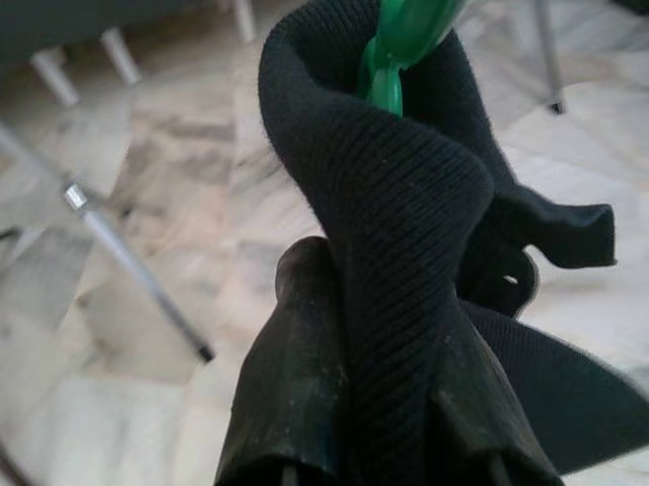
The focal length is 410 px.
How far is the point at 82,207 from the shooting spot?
1.985 feet

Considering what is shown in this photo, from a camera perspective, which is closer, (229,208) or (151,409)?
(151,409)

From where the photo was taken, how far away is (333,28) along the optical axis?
0.083m

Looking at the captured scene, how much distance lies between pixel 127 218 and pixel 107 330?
275mm

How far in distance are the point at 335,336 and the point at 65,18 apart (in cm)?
118.4

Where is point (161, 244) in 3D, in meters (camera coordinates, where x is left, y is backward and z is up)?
(0.365, -0.906, 0.005)

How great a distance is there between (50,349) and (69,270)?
6.77 inches

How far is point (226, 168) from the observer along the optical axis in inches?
39.87

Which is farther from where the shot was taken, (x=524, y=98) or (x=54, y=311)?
(x=524, y=98)

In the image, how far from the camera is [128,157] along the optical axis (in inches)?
41.86

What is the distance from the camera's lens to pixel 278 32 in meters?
0.084

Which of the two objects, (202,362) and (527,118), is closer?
(202,362)

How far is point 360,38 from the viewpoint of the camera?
0.083 meters

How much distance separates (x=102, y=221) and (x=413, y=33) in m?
0.710

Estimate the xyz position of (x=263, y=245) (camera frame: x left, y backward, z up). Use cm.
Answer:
(13.4, -88.4, 0.3)

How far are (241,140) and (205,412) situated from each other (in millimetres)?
670

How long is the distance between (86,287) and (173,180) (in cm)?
31.8

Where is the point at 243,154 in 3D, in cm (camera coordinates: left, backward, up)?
(20.7, -103.5, 23.7)

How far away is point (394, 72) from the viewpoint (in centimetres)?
8.1

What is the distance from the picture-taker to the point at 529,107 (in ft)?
3.395

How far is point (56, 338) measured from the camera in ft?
2.672
